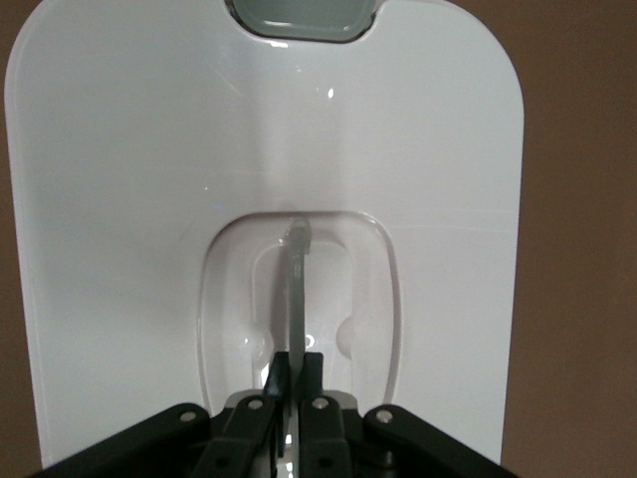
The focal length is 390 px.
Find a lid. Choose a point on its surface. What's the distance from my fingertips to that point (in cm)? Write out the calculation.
Where the fingertips would meet: pixel (297, 389), depth ~ 16.4 cm
Lid: pixel (130, 199), depth ~ 18.3 cm
Forward = object depth - fingertip depth = 18.3 - 16.4 = 1.9 cm
Right of the fingertips ~ -8.1 cm
Down from the fingertips ~ -8.3 cm
Distance = sqrt(forward**2 + right**2 + down**2) = sqrt(1.9**2 + (-8.1)**2 + (-8.3)**2) = 11.8 cm
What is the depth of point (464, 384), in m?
0.227
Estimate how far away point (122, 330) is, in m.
0.190
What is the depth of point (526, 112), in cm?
36.6
